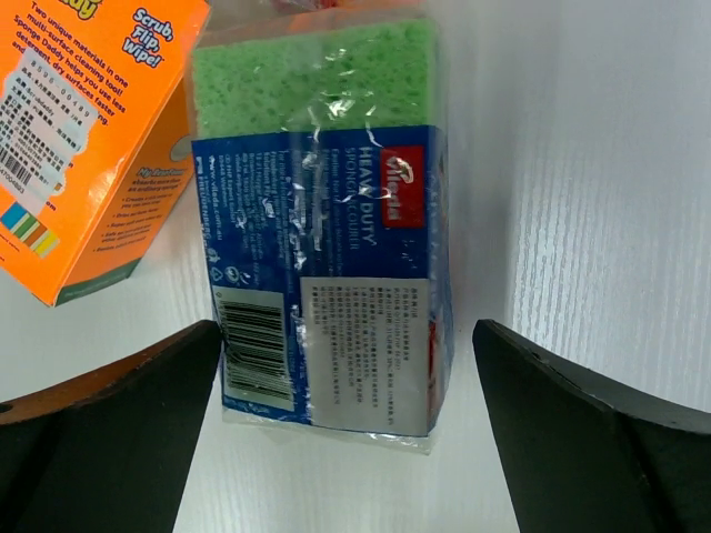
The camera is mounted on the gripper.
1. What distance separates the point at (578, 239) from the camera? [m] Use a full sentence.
The point at (578, 239) sits 0.171 meters from the camera.
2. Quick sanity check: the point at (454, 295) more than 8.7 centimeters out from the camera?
yes
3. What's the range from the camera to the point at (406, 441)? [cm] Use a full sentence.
The point at (406, 441) is at a depth of 13.3 centimeters.
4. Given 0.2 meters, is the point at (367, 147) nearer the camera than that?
yes
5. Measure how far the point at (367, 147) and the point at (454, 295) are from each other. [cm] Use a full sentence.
The distance from the point at (367, 147) to the point at (454, 295) is 9.1 centimeters.
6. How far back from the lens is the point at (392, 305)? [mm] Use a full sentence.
The distance from the camera to the point at (392, 305) is 124 millimeters.
